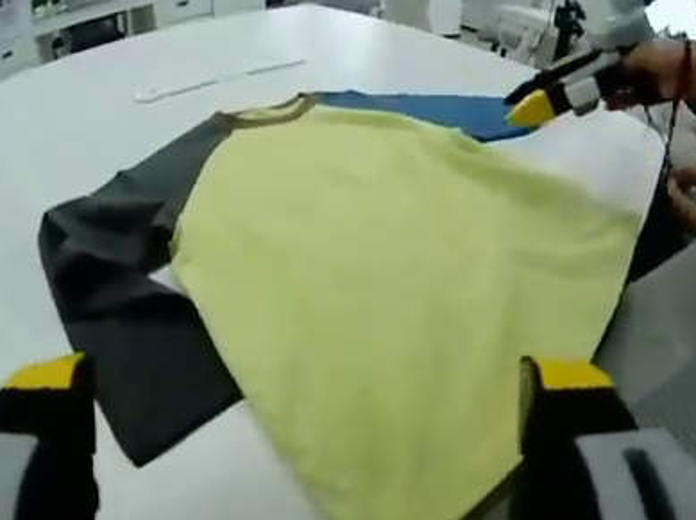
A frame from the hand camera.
Need the farther of the spot at pixel (88, 442) and the spot at pixel (199, 77) from the camera.
[a] the spot at pixel (199, 77) [b] the spot at pixel (88, 442)
a
For this image, determine the depth of the thin white strip seen at (224, 79).
[a] 52.2 centimetres [b] 35.5 centimetres [c] 112.9 centimetres [d] 76.8 centimetres
a
What's the camera depth reading for the spot at pixel (81, 263)?
[a] 20.8 centimetres [b] 42.2 centimetres
a
Distance of the spot at pixel (145, 495) from the lens?
[a] 25.0 centimetres [b] 14.2 centimetres
b
Let me know how far beyond the spot at pixel (398, 435) the spot at pixel (525, 268) sits along the viewing direction.
[a] 5.4 centimetres [b] 8.7 centimetres [c] 13.9 centimetres [d] 3.4 centimetres
b
Say the depth of the spot at pixel (13, 138).
[a] 38.1 centimetres [b] 53.4 centimetres
a
How long would a straight line from the spot at pixel (199, 77) to the thin white strip seen at (224, 79) be?
[a] 10.4 centimetres [b] 5.4 centimetres [c] 2.8 centimetres [d] 20.0 centimetres
b
